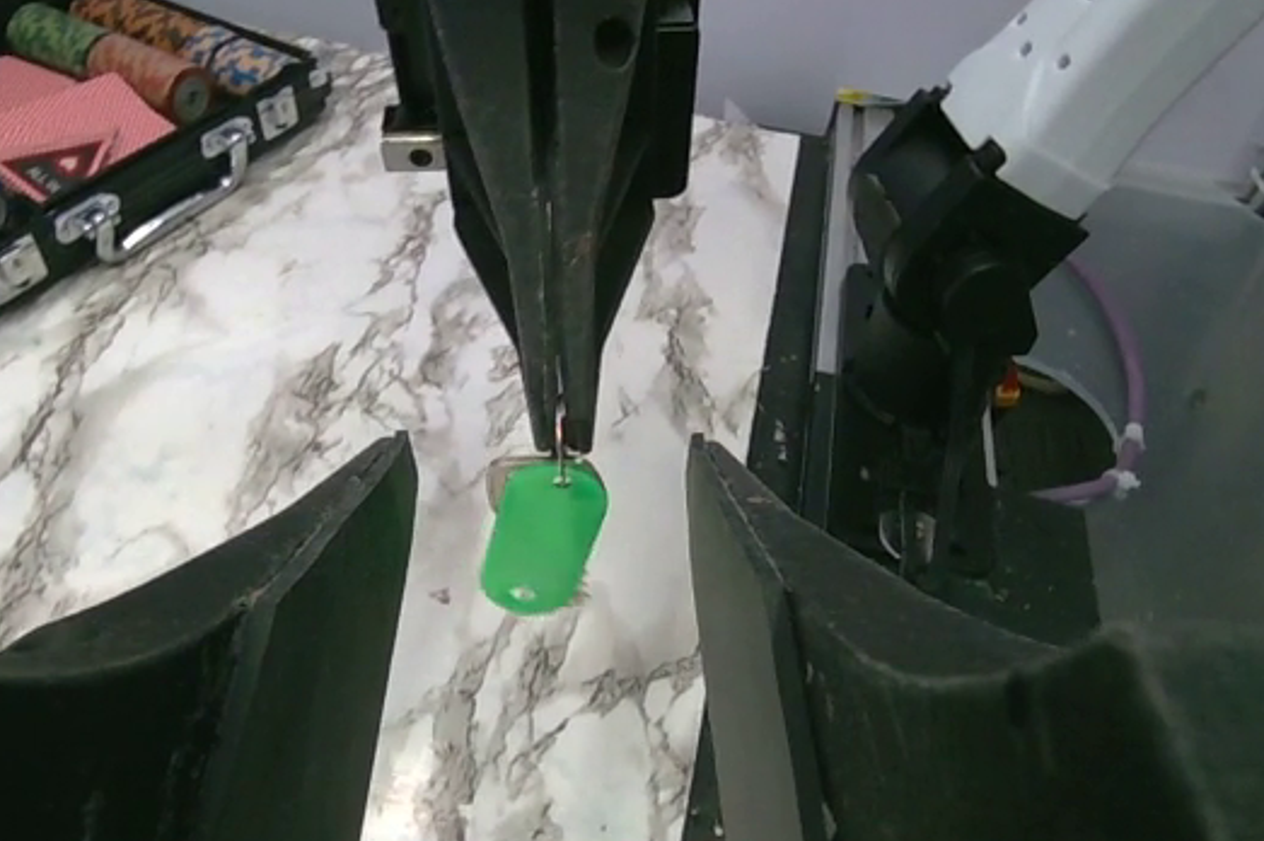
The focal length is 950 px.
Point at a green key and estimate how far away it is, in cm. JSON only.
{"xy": [547, 528], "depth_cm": 19.0}
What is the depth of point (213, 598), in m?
0.09
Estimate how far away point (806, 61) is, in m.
0.68
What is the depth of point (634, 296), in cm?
51.8
